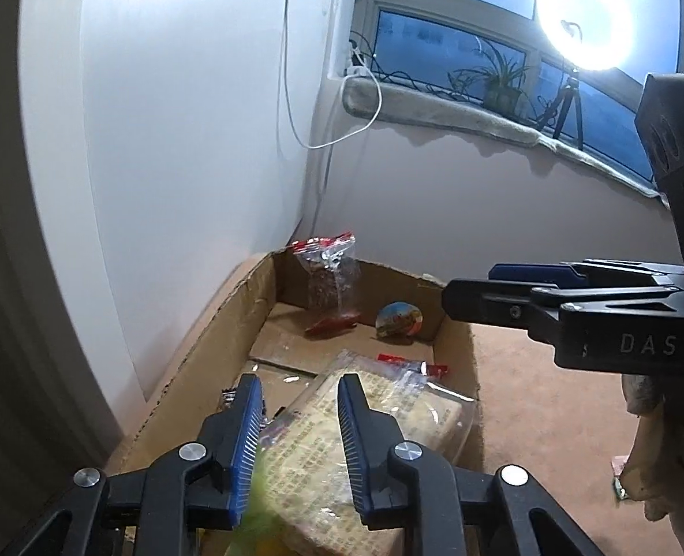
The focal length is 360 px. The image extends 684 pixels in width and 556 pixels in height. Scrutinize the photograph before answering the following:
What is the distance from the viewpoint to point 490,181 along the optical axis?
27.70 inches

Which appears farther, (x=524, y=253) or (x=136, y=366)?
(x=524, y=253)

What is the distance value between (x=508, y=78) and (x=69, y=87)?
54.01 inches

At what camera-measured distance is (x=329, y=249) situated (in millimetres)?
287

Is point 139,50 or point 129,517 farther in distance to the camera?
point 139,50

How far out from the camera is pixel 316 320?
29.9cm

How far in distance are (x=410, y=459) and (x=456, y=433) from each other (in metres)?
0.111

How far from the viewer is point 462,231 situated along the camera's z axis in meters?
0.772

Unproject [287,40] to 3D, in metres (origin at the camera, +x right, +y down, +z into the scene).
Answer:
(-0.059, -0.297, 0.368)

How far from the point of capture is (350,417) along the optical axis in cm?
9.4

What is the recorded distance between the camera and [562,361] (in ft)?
0.308

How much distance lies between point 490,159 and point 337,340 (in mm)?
584

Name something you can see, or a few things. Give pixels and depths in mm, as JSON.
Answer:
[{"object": "potted plant", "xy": [500, 82], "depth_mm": 1054}, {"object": "tripod", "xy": [571, 92], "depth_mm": 628}]

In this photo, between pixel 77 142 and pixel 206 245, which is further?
pixel 206 245

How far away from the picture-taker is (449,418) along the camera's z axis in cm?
17.1

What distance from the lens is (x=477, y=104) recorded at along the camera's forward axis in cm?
110.2

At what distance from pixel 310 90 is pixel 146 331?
0.514m

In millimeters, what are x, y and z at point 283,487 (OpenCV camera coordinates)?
(-24, 93, 136)
